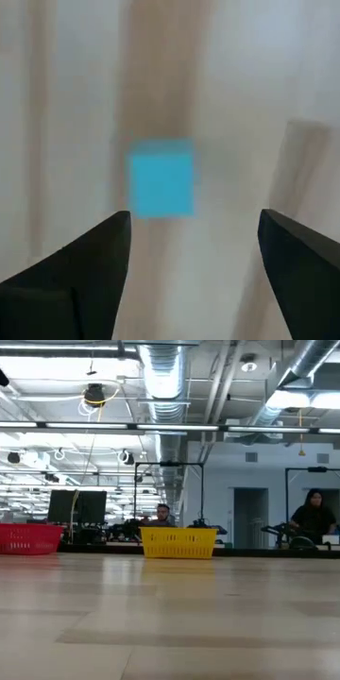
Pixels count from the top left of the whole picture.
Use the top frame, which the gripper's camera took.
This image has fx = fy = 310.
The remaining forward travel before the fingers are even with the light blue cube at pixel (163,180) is 3.4 cm.
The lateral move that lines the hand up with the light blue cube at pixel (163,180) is 1.3 cm left.
